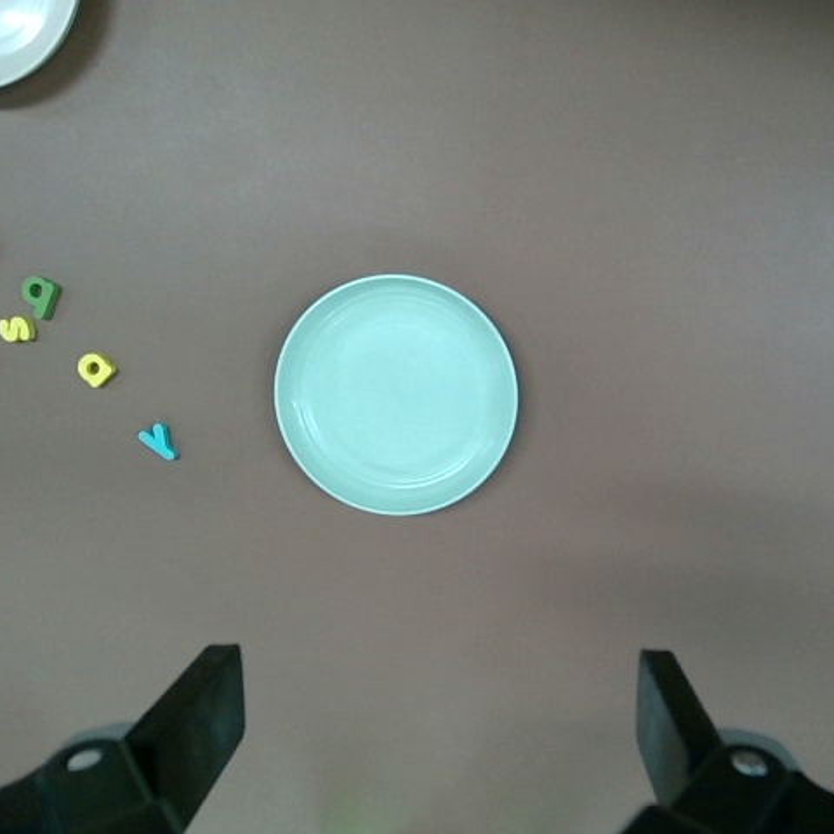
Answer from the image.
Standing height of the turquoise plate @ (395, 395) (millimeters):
20
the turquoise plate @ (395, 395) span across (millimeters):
198
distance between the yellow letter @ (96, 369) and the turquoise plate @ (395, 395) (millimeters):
258
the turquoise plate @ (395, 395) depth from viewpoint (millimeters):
569
